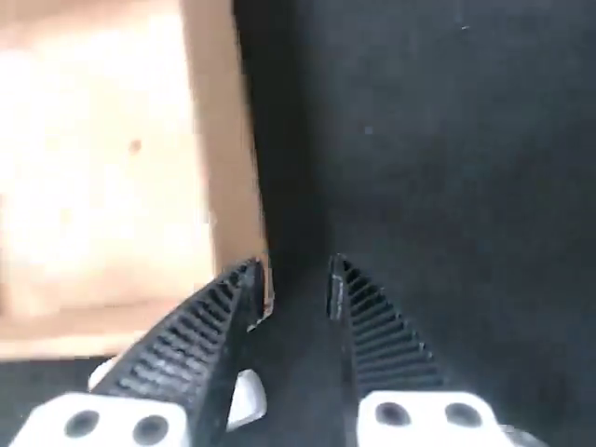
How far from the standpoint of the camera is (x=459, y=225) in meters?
0.15

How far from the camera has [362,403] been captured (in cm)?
8.0

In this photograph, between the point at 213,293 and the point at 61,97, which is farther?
the point at 61,97

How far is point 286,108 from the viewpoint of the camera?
17.0cm

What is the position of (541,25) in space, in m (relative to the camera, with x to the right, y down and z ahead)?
(0.086, -0.067, 0.146)

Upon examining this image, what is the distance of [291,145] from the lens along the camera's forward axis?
16.9 cm

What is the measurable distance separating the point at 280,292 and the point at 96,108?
0.386ft

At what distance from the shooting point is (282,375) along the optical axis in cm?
16.7

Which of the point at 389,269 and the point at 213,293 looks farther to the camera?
the point at 389,269

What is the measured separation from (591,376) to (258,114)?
0.498 feet

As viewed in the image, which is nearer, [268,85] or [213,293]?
[213,293]

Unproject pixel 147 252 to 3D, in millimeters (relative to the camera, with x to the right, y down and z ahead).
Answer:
(-63, 14, 184)

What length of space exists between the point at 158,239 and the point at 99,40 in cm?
9.4

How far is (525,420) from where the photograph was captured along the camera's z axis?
0.14 m

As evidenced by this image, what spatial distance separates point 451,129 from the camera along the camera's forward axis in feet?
0.50

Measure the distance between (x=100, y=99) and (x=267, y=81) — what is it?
0.08 meters

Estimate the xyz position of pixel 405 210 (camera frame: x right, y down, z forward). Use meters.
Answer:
(0.042, -0.003, 0.157)

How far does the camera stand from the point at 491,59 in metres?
0.15

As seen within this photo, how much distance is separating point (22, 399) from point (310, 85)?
19.9cm

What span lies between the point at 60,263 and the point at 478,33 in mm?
199

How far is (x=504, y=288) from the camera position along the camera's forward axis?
0.15 m
